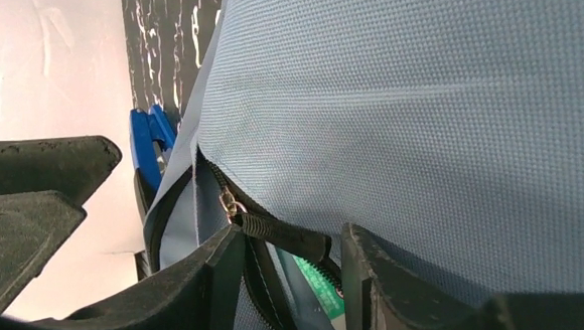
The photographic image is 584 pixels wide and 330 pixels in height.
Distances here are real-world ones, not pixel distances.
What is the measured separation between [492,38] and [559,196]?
0.103ft

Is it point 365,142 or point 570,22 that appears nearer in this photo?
point 570,22

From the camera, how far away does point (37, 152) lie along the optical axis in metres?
0.185

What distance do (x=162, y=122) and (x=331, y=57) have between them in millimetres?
401

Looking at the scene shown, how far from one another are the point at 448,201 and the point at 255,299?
9.5 cm

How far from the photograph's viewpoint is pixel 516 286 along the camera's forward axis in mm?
93

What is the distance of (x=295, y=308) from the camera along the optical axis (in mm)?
169

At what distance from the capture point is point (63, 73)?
575 mm

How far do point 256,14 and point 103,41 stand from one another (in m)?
0.525

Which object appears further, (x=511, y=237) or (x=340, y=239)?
(x=340, y=239)

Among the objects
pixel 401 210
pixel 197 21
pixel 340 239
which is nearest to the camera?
pixel 401 210

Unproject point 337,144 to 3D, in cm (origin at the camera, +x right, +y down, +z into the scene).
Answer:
(1.3, -0.6, 12.6)

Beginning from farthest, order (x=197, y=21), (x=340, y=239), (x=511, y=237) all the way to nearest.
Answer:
(x=197, y=21), (x=340, y=239), (x=511, y=237)

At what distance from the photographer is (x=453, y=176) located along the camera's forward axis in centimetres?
9.7

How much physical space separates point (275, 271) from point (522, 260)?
0.338 feet

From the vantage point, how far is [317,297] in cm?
16.3

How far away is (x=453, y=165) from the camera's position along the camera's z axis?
0.096 m

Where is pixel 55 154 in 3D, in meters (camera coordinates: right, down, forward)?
(-0.098, -0.004, 0.186)

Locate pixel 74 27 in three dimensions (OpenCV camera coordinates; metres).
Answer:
(-0.274, -0.173, 0.567)

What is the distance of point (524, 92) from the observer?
0.253 ft

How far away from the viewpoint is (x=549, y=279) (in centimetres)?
8.5

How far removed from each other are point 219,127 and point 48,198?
63mm

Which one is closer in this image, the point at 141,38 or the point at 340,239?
the point at 340,239
